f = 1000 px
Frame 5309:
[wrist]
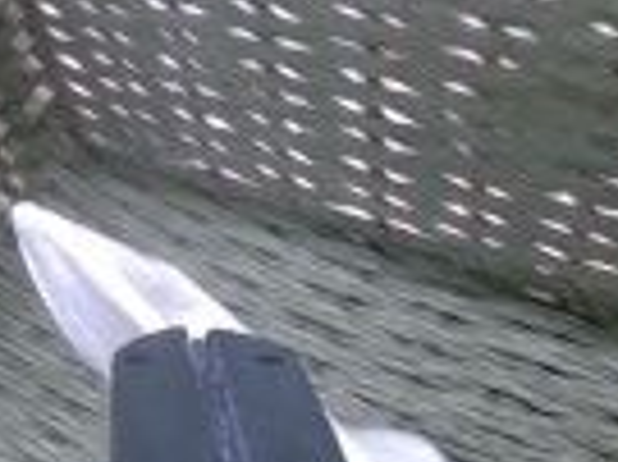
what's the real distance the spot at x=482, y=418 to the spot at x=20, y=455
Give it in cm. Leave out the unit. 11.9
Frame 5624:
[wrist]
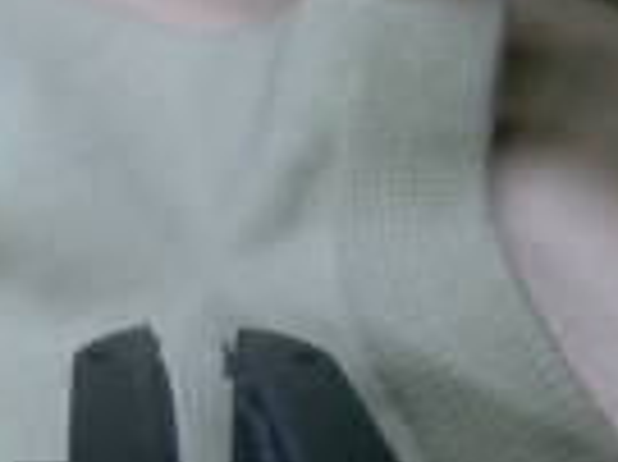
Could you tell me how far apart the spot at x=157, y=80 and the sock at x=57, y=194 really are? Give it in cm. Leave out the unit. 2.5
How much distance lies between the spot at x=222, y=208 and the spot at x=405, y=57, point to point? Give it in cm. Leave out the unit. 3.0
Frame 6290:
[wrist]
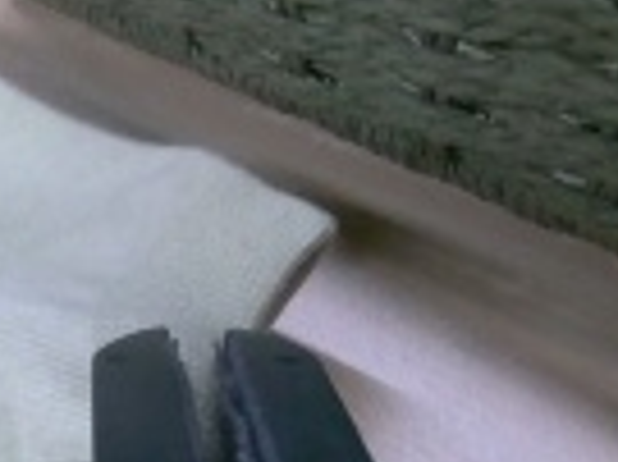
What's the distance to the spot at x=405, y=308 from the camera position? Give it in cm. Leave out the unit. 16.1
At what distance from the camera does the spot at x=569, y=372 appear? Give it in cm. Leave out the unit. 15.1
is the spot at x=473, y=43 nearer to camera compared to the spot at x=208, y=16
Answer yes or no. yes
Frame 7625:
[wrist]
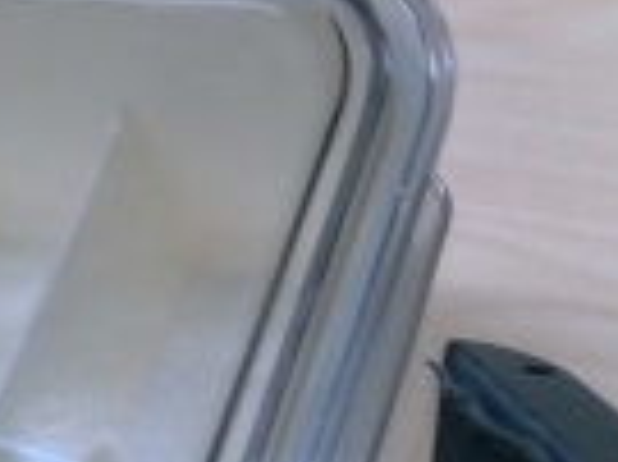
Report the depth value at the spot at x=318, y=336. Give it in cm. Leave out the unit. 10.9
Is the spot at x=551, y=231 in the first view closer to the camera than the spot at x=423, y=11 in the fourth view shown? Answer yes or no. no
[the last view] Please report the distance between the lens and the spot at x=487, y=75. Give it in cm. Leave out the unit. 22.7
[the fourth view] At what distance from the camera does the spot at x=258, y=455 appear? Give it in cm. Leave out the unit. 10.3
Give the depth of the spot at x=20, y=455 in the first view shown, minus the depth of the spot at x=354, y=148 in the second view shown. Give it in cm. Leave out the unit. 13.3
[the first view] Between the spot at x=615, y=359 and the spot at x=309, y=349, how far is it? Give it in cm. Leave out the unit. 7.4
